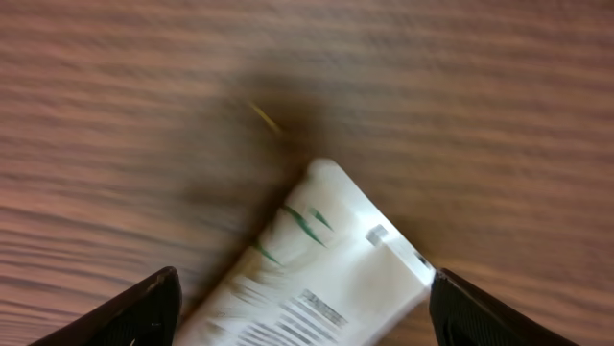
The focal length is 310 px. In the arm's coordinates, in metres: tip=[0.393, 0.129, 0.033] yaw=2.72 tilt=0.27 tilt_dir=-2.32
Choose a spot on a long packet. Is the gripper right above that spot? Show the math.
Long packet: pixel (331, 277)
Going straight down, the gripper lands at: (296, 239)
Error right in the image ~ 0.014 m
Error up in the image ~ -0.017 m
Image right, in the arm's axes = (cos(yaw), sin(yaw)) = (cos(2.72), sin(2.72)) = (-0.912, 0.409)
Image up, in the arm's axes = (-sin(yaw), cos(yaw)) = (-0.409, -0.912)
Move = error right * image right + error up * image up = 0.014 * (-0.912, 0.409) + (-0.017) * (-0.409, -0.912) = (-0.006, 0.021) m
Target = tip + move = (0.393, 0.129) + (-0.006, 0.021) = (0.387, 0.150) m
Distance to move = sqrt((-0.006)**2 + 0.021**2) = 0.022 m
Lined up (within 0.02 m)? 0.022 >= 0.02, so no
